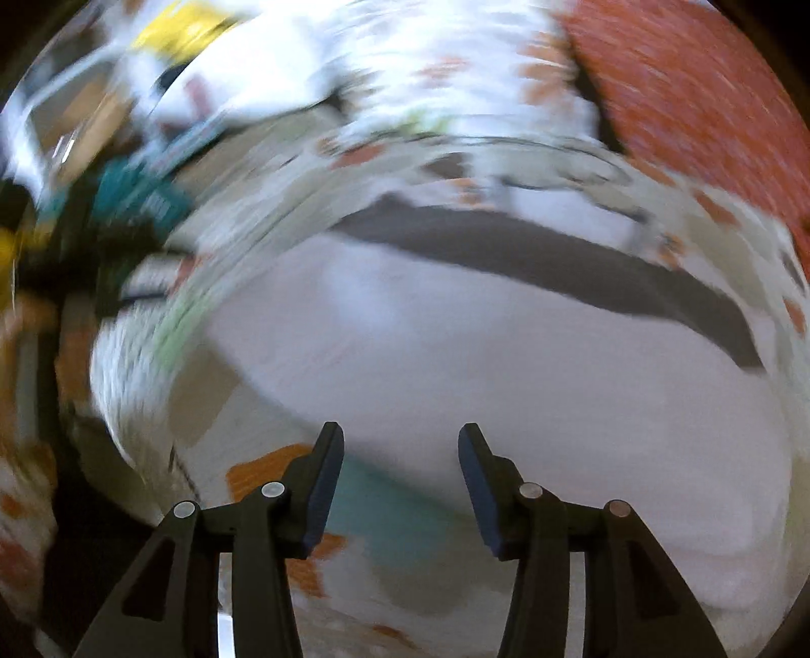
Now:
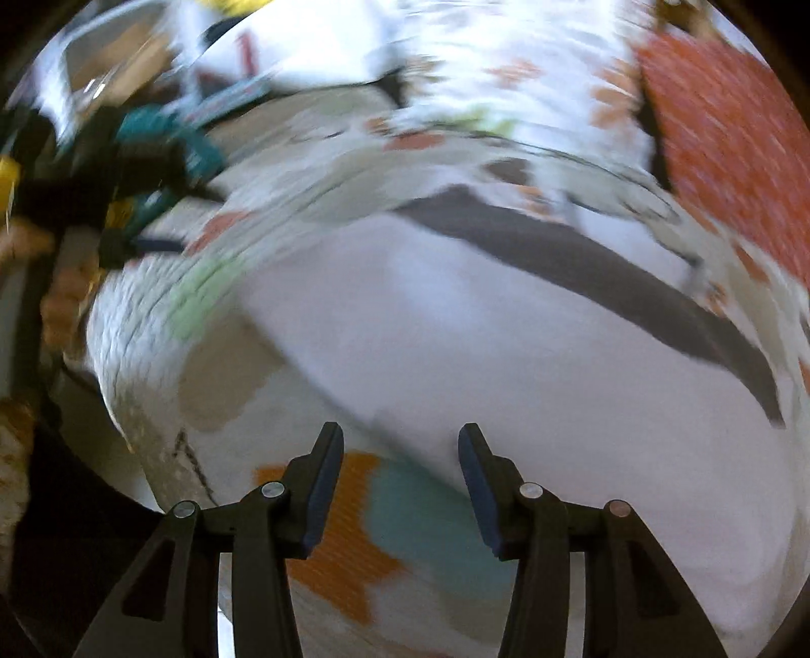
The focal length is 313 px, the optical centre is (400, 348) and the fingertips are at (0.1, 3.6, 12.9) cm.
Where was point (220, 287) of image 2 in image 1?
[193, 322]
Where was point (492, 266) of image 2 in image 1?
[417, 266]
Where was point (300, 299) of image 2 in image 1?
[254, 324]
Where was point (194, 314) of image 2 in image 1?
[174, 348]
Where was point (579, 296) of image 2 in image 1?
[500, 276]
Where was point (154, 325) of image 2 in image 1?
[144, 363]
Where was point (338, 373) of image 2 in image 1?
[290, 389]
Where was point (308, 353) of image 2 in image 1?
[261, 372]
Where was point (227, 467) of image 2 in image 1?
[207, 474]
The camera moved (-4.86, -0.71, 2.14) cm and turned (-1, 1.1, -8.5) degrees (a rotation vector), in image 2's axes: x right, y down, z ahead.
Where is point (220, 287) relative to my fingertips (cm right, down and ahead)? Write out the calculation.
Match in image 1: (193, 322)
Lens distortion: too large to triangulate
Depth by eye: about 23.5 cm
Right of the camera: about -15.5 cm
Down from the camera: about -5.2 cm
From the fingertips = (right, down, depth) - fingertips = (-15.5, -5.2, 23.5) - (0.1, 3.6, 12.9) = (-15.6, -8.8, 10.6) cm
Between the fingers? no
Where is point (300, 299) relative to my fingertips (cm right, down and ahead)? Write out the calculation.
Match in image 1: (254, 324)
Lens distortion: too large to triangulate
Depth by eye: about 21.6 cm
Right of the camera: about -7.2 cm
Down from the camera: about -3.5 cm
From the fingertips = (right, down, depth) - fingertips = (-7.2, -3.5, 21.6) - (0.1, 3.6, 12.9) = (-7.3, -7.1, 8.7) cm
Between the fingers? no
